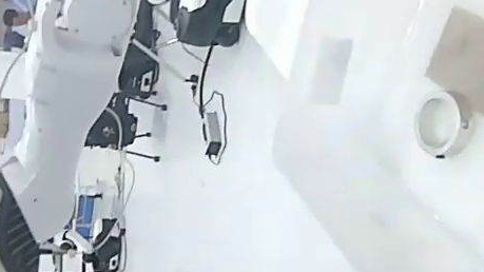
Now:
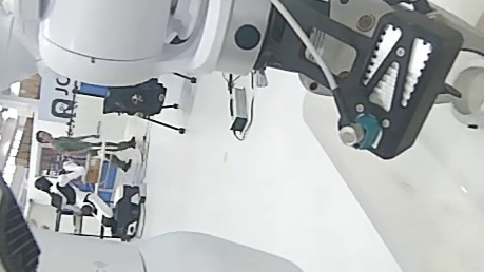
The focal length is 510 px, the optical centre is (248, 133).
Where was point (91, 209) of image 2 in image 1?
[70, 246]
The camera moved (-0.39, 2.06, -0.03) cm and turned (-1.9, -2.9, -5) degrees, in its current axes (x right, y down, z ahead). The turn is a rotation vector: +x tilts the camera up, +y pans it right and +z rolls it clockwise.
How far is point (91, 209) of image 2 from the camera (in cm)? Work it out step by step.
In image 1: (70, 246)
Lens distortion: small
Corrected for the turn = (70, 246) rotated by (1.9, 2.9, 5) degrees = (91, 212)
Parallax in y = 212 - 209 = 3 px, too small to triangulate
Depth by eye: about 417.5 cm
